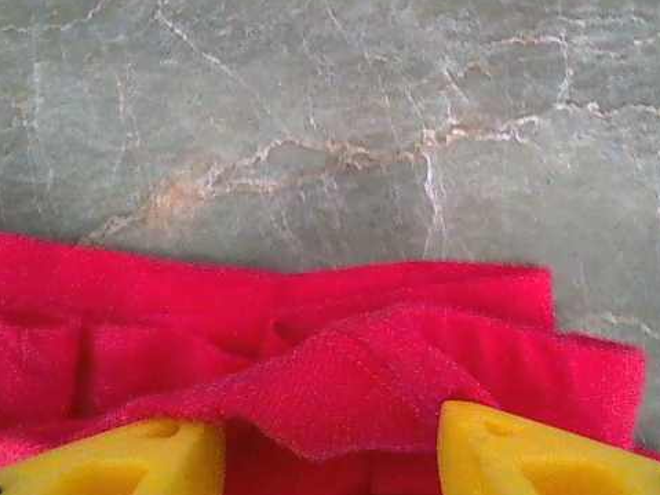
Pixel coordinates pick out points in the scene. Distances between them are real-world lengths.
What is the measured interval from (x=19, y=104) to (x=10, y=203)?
0.080ft

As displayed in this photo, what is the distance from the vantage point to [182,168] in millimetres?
128

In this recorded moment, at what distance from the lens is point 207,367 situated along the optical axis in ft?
0.365

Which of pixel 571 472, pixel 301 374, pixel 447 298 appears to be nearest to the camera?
pixel 571 472

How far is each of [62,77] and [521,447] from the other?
12.5 cm

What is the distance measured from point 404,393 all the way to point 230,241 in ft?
0.185

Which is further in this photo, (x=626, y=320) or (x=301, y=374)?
(x=626, y=320)

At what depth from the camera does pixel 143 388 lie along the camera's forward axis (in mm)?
110

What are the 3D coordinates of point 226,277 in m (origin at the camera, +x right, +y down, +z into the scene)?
(-0.023, 0.007, 0.121)

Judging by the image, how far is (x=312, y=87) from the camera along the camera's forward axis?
0.125 metres

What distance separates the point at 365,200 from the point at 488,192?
29 millimetres

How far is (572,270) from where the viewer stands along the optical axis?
0.127m

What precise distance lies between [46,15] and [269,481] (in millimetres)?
117

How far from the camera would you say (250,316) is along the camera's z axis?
11.8cm

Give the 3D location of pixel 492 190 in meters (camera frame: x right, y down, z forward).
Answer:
(0.038, -0.013, 0.126)

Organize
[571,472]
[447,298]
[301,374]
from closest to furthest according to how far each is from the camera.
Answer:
[571,472] < [301,374] < [447,298]

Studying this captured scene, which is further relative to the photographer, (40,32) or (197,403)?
(40,32)

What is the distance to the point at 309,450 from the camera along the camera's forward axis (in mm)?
92

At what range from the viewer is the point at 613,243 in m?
0.126

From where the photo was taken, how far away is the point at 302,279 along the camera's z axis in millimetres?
125

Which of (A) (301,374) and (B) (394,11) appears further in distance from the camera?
(B) (394,11)

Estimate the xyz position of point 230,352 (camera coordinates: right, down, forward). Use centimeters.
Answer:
(-2.1, 2.2, 11.5)

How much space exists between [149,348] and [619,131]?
0.115m
